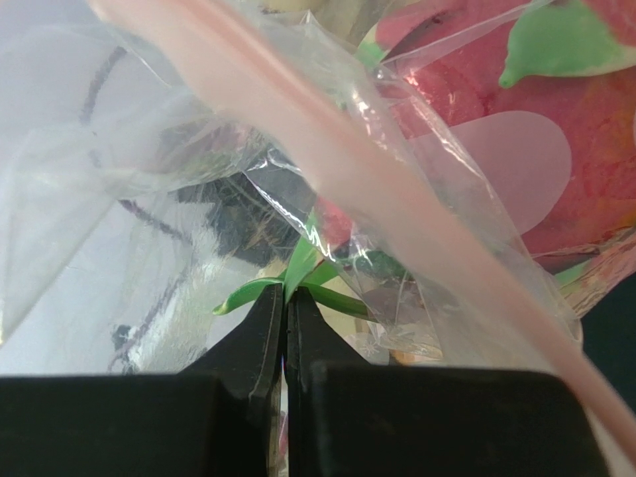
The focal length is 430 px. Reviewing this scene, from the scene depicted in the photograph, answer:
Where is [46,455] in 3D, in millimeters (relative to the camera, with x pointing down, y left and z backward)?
(16, 19, -29)

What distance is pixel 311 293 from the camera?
0.430 ft

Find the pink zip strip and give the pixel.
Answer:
(364, 169)

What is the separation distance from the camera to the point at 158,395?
0.107ft

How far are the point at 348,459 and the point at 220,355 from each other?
0.186ft

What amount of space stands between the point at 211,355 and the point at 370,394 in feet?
0.19

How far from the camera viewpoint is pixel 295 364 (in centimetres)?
7.6

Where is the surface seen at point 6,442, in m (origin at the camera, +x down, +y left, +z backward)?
(0.015, 0.023, -0.029)

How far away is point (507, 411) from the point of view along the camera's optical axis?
0.03 m

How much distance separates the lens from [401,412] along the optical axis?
0.106 feet

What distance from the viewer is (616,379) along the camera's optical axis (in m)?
0.36

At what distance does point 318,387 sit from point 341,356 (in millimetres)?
47

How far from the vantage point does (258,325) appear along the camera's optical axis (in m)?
0.10

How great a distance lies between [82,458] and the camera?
29 millimetres

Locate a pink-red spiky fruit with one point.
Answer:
(562, 159)
